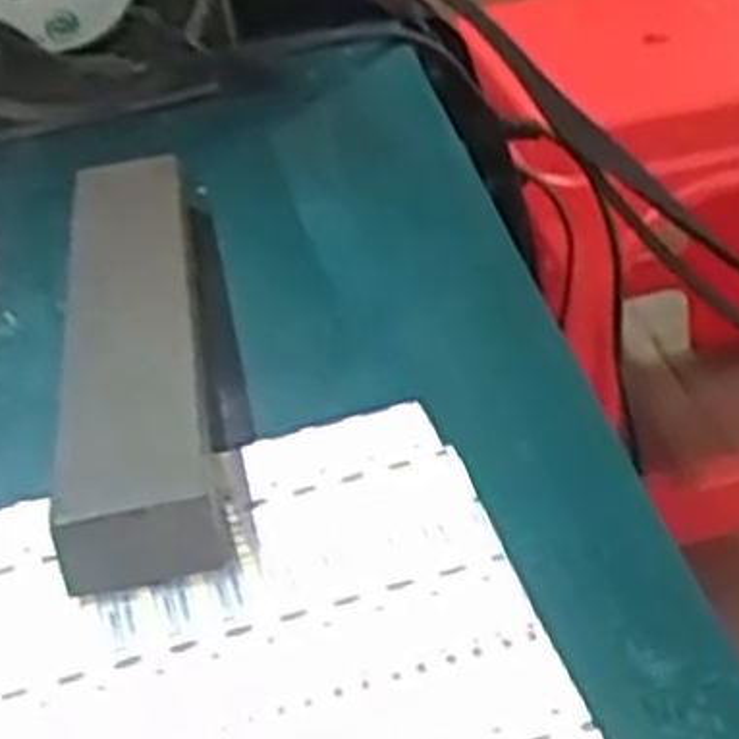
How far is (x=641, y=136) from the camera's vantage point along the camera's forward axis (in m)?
1.07

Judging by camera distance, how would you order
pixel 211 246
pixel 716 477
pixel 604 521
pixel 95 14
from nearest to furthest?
1. pixel 604 521
2. pixel 211 246
3. pixel 95 14
4. pixel 716 477

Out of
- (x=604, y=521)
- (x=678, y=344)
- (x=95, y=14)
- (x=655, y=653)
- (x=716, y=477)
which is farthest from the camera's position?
(x=678, y=344)

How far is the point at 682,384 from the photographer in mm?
1567

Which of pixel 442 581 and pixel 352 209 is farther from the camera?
pixel 352 209

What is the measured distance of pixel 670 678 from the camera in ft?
0.91

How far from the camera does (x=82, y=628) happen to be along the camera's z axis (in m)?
0.29

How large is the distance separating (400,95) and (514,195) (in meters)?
0.19

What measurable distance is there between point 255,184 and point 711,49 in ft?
2.52

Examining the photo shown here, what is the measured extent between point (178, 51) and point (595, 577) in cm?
28.6

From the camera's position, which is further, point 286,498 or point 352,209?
point 352,209

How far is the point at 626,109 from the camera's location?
1.08 m

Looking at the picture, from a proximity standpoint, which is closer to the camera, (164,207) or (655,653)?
(655,653)

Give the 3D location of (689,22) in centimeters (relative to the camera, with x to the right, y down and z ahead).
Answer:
(26.5, -28.7, 120.0)

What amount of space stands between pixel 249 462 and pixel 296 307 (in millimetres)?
86

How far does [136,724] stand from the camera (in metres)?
0.27

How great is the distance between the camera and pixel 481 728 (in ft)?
0.85

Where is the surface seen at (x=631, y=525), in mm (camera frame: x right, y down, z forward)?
(57, 34, 316)

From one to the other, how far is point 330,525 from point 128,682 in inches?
2.17

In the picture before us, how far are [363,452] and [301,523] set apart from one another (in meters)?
0.03

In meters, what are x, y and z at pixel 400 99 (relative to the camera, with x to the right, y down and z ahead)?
(0.011, -0.096, 0.519)

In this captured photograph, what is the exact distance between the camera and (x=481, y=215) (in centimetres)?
44.7

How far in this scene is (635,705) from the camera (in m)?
0.27
